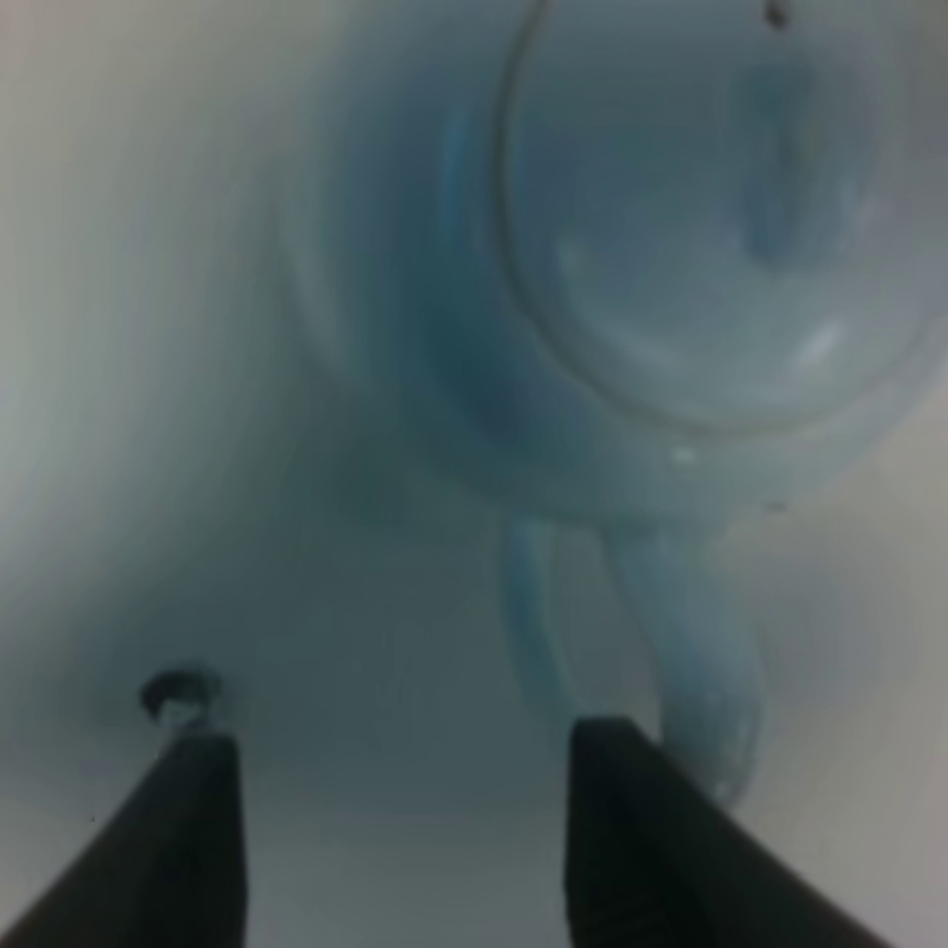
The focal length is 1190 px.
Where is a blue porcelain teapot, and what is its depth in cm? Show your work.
Pixel: (664, 297)
Edge pixels: (294, 153), (882, 434)
Size in pixels = √((882 - 294)² + (434 - 153)²) = 652 px
Actual size ≈ 10.4 cm
Distance from the camera = focal length × actual size / size in pixels = 1190 × 10.4 / 652 = 19.0 cm
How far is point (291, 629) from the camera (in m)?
0.173
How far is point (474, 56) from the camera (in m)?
0.168
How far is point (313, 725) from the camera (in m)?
0.176
